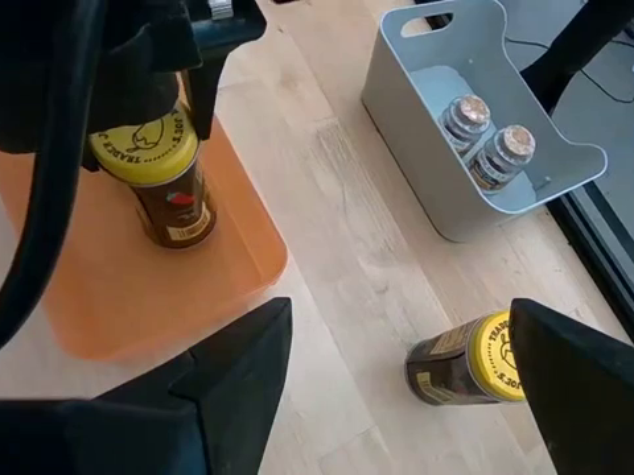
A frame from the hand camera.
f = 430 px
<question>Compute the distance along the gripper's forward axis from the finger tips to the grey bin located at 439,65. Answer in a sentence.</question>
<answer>Moving straight along its axis, the tool tip reaches the level of the grey bin located at 439,65 after 0.383m.</answer>
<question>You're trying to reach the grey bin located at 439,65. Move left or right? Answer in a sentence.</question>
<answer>The lateral correction needed for the grey bin located at 439,65 is to the right.</answer>
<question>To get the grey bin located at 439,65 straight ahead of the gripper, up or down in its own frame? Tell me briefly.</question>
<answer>It's up.</answer>
